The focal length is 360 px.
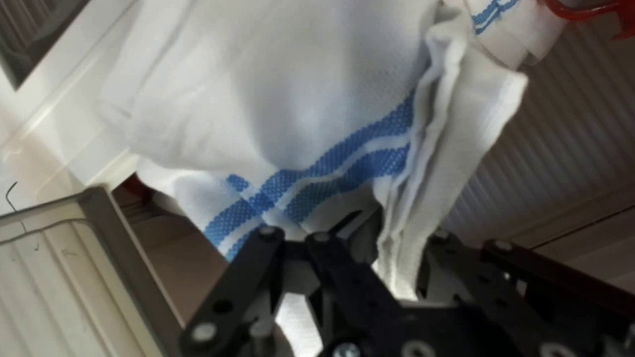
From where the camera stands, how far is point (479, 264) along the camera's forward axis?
4.18 inches

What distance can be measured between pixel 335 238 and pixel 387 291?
3.3cm

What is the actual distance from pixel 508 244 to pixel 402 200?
3.9cm

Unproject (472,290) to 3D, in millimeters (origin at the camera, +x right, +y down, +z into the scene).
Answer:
(40, 29, 94)

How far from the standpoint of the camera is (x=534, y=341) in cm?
7.5

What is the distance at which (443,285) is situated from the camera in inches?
4.36

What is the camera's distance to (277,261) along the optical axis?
0.366 ft

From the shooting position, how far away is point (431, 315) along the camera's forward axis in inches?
3.43

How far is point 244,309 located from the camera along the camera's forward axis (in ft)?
0.294

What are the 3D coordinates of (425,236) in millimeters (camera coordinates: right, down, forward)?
(39, 20, 132)

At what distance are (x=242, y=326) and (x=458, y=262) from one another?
65 millimetres

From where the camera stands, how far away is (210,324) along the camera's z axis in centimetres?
8.6

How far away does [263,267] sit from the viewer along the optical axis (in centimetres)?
10.5

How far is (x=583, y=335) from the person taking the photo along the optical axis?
0.101 metres

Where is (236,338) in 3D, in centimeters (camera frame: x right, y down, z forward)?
(-1.8, 3.6, 8.2)
